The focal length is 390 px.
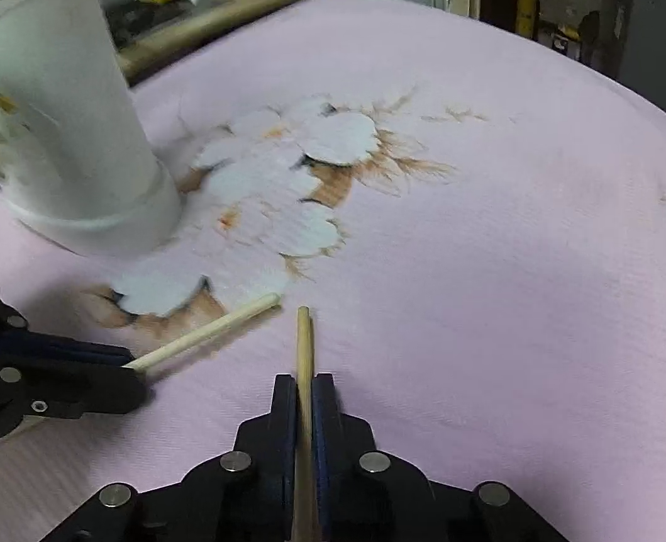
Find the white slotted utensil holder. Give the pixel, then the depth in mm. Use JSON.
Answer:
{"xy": [62, 116], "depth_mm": 112}

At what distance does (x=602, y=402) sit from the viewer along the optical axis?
10.3 centimetres

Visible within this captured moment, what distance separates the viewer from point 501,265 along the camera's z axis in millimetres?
146

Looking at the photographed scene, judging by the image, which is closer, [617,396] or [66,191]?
[617,396]

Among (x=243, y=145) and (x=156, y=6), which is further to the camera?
(x=156, y=6)

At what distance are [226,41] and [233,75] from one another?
0.10m

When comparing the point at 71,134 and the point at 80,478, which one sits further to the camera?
the point at 71,134

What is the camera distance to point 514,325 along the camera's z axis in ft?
0.42

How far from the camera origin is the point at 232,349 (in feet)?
0.44

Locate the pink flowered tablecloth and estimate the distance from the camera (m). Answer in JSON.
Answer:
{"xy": [521, 306], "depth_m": 0.133}

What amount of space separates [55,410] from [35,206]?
0.12 metres

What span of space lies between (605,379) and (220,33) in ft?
1.90

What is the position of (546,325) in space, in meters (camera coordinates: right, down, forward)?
(0.079, 0.019, 0.126)

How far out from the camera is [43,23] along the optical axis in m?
0.08

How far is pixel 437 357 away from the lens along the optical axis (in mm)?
124

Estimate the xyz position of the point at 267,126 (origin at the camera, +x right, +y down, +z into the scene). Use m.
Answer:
(-0.038, -0.088, 0.221)

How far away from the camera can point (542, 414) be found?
4.17 inches

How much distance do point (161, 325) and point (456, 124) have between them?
0.626 feet

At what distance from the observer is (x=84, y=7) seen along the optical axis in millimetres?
95
